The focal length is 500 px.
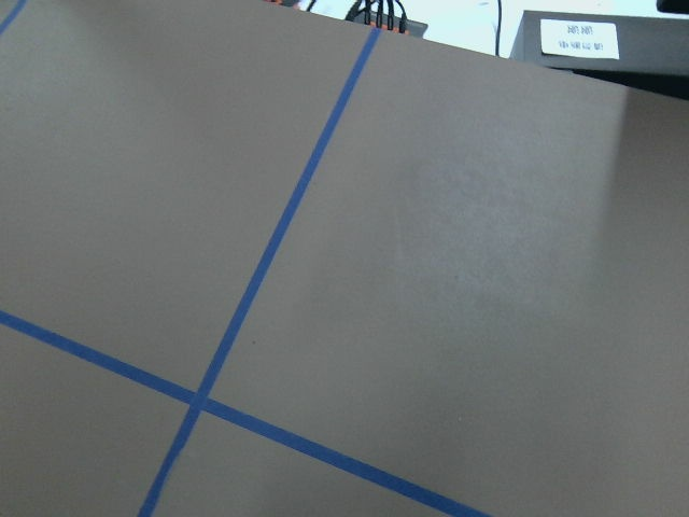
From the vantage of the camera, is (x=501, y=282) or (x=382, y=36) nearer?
(x=501, y=282)

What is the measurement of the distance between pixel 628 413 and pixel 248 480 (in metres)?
0.281

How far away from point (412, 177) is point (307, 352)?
181mm

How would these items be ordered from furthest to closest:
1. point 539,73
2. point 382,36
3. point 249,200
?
point 382,36 → point 539,73 → point 249,200

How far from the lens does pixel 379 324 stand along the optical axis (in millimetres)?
399

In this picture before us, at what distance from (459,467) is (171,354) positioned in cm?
23.7

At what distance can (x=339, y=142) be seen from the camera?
46.7cm

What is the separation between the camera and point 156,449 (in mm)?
374

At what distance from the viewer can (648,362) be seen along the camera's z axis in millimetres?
374

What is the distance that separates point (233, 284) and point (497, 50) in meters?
0.451

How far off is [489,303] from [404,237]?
88 millimetres

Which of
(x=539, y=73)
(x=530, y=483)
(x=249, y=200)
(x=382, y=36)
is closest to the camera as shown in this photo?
(x=530, y=483)

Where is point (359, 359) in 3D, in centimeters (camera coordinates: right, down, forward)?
(1.0, 8.0, 38.9)

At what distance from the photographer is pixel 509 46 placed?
62.4 cm

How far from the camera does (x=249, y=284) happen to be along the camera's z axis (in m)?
0.419

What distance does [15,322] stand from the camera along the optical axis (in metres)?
0.420

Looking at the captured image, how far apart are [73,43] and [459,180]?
1.437 ft

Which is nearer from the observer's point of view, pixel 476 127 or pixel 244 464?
pixel 244 464

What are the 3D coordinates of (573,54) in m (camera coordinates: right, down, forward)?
(0.241, -0.215, 0.527)

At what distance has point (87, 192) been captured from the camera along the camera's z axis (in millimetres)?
465

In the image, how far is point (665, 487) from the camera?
13.47 inches

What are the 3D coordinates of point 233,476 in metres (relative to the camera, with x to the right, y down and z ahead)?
(-0.082, 0.160, 0.363)

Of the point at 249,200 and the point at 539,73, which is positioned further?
the point at 539,73
